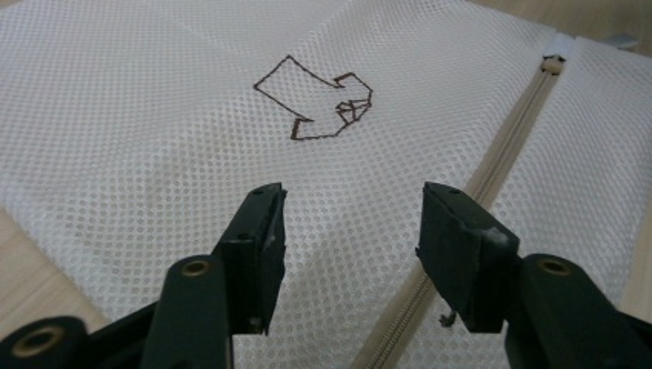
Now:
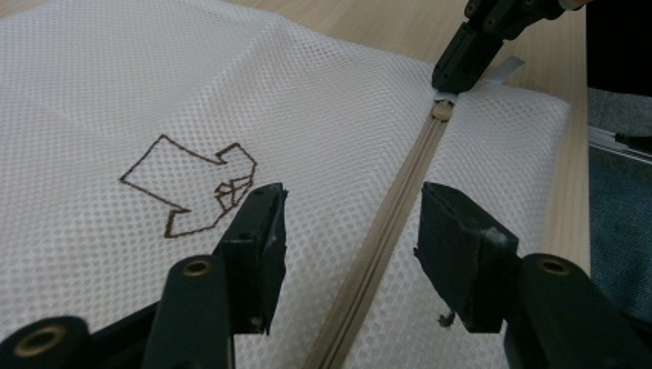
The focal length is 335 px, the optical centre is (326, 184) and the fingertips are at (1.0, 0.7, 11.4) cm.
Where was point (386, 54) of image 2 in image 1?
[495, 12]
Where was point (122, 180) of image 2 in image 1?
[255, 87]
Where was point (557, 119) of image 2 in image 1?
out of view
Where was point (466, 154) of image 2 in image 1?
[577, 105]
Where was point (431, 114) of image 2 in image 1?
[541, 67]
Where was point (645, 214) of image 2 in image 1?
out of view
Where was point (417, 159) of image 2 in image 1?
[526, 105]
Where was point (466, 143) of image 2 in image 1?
[577, 96]
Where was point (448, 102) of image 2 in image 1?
[558, 58]
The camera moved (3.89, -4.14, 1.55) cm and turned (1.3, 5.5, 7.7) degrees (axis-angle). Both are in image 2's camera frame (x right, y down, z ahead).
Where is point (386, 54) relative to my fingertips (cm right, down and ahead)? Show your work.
Same point in image 1: (495, 12)
Lens distortion: small
Without the rotation = (495, 12) rotated by (-1.3, -5.5, -7.7) degrees = (432, 10)
Parallax in x = 432 - 386 = 46 px
Pixels from centre = 432 - 326 = 106 px
Depth = (focal length * move right - pixels from centre * move ahead) / parallax = (335 * 3.89 - 106 * 1.55) / 46 = (1303.15 - 164.3) / 46 = 1138.85 / 46 = 24.8 cm
Right of the camera = (x - centre x) * depth / focal length = (386 - 326) * 24.8 / 335 = 4.4 cm
Down from the camera = (y - centre y) * depth / focal length = (54 - 184) * 24.8 / 335 = -9.6 cm
Offset = (right, down, depth) - fingertips = (4.4, -9.6, 24.8) - (1.0, 0.7, 11.4) = (3.4, -10.3, 13.4) cm
Between the fingers? no
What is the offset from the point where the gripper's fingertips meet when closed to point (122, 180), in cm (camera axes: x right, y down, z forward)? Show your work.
Same point in image 1: (255, 87)
Lens distortion: small
Without the rotation = (255, 87) rotated by (-1.3, -5.5, -7.7) degrees = (209, 105)
Parallax in x = 209 - 122 = 87 px
Pixels from centre = 209 - 326 = -117 px
Depth = (focal length * move right - pixels from centre * move ahead) / parallax = (335 * 3.89 - (-117) * 1.55) / 87 = (1303.15 - (-181.35)) / 87 = 1484.5 / 87 = 17.1 cm
Right of the camera = (x - centre x) * depth / focal length = (122 - 326) * 17.1 / 335 = -10.4 cm
Down from the camera = (y - centre y) * depth / focal length = (180 - 184) * 17.1 / 335 = -0.2 cm
Offset = (right, down, depth) - fingertips = (-10.4, -0.2, 17.1) - (1.0, 0.7, 11.4) = (-11.4, -0.9, 5.7) cm
Between the fingers? no
